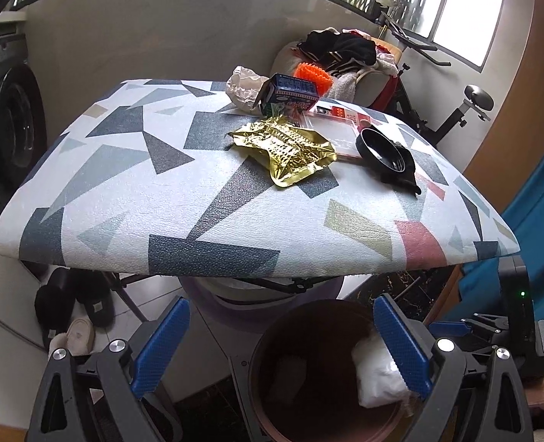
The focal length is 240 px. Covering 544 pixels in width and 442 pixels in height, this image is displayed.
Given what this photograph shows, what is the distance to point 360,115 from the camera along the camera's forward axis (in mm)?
441

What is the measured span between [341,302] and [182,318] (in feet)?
1.02

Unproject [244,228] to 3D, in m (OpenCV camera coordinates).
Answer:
(-0.026, 0.007, 0.224)

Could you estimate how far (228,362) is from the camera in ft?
1.79

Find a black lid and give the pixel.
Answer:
[387, 154]

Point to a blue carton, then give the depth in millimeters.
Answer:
[289,93], 364 millimeters

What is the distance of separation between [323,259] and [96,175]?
0.29 metres

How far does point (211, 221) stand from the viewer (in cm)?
22.2

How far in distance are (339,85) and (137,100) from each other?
88.9cm

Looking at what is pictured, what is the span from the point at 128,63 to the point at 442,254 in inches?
51.33

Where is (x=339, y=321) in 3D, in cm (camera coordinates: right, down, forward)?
(12.0, 18.0, 38.5)

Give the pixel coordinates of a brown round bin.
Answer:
[281, 440]

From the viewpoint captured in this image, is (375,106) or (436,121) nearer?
(375,106)

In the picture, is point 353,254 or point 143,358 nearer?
point 143,358

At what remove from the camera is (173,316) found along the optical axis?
0.310 ft

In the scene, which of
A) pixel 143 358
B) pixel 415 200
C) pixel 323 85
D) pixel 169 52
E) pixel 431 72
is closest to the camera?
pixel 143 358

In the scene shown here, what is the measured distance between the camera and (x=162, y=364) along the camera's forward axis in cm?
7.6

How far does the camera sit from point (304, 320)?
0.38 metres

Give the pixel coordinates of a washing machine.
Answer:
[9, 127]

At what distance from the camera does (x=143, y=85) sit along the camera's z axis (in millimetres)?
486

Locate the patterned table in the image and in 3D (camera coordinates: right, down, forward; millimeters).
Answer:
(135, 189), at (-153, -37, 233)

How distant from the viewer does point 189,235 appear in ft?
0.68

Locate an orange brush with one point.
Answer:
(312, 74)
